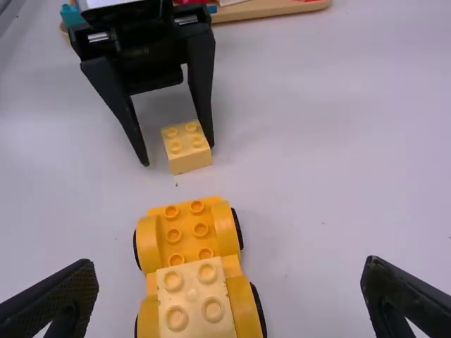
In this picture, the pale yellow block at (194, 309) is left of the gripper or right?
left
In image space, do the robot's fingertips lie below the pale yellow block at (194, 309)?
no
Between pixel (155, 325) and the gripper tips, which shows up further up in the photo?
the gripper tips
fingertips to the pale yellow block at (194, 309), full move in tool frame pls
0.015 m to the left / 0.034 m down / 0.012 m forward
